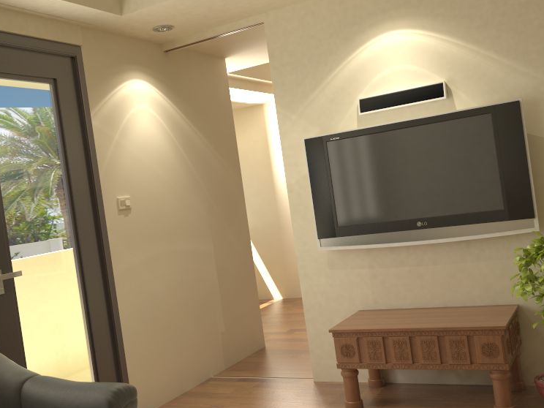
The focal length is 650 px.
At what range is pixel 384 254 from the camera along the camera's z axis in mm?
4248

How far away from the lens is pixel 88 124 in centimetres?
416

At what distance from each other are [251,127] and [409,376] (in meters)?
4.76

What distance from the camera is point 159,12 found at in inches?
164

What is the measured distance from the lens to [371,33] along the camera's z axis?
13.7ft

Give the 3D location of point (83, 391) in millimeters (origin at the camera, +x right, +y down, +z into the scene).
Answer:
(-794, 790, 2714)

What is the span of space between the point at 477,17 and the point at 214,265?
2.70 metres

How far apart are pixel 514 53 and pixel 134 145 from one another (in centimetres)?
253

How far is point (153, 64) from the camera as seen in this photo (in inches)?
190

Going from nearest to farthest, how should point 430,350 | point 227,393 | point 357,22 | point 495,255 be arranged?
point 430,350 < point 495,255 < point 357,22 < point 227,393

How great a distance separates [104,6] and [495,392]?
3187 mm

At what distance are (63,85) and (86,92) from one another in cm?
18

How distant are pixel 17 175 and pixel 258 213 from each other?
4.88 metres

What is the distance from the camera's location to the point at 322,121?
4382 millimetres

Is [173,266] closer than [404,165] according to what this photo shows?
No

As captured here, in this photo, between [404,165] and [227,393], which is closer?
[404,165]

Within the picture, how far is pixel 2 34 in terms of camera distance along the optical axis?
3.63m

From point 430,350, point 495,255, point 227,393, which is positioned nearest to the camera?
point 430,350

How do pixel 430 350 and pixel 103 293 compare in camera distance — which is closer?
pixel 430 350

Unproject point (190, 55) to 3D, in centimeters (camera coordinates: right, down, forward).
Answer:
(-67, -122, 529)

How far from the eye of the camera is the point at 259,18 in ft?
14.9

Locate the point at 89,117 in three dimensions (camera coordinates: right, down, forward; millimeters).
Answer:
(-1181, -561, 4175)

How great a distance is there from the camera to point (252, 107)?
830cm
